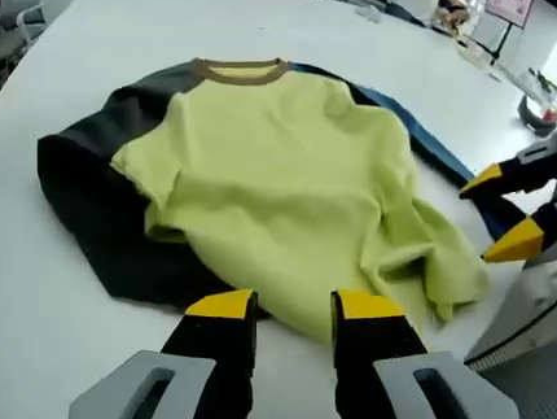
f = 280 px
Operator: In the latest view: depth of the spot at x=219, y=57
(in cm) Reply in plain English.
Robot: The spot at x=219, y=57 lies at roughly 34.5 cm from the camera.
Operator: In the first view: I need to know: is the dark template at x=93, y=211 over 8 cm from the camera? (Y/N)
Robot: Y
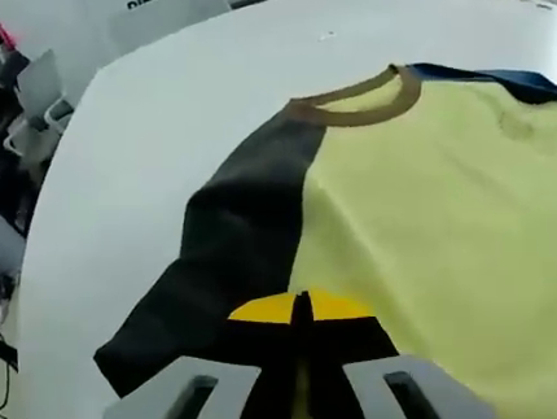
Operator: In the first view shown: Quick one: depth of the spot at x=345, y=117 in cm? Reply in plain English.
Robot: The spot at x=345, y=117 is at a depth of 29.0 cm.
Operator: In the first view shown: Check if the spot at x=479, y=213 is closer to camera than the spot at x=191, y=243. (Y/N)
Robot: N
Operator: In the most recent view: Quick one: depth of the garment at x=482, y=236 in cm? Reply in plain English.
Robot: The z-distance from the camera to the garment at x=482, y=236 is 11.7 cm.
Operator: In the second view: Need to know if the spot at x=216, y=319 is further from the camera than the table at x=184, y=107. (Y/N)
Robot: N
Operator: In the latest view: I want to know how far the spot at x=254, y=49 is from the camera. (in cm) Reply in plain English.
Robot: The spot at x=254, y=49 appears at a camera distance of 37.8 cm.
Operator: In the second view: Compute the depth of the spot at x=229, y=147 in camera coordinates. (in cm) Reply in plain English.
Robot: Along the camera's viewing axis, the spot at x=229, y=147 is 21.9 cm out.
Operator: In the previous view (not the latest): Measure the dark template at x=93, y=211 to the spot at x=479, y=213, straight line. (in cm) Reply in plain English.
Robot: From the dark template at x=93, y=211 to the spot at x=479, y=213 it is 37.0 cm.
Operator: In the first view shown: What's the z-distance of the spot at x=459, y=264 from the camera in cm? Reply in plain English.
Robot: The spot at x=459, y=264 lies at roughly 17.2 cm from the camera.
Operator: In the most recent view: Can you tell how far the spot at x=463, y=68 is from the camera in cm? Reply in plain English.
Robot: The camera sees the spot at x=463, y=68 at a depth of 23.4 cm.
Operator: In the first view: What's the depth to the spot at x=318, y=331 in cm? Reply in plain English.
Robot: The distance between the lens and the spot at x=318, y=331 is 14.6 cm.
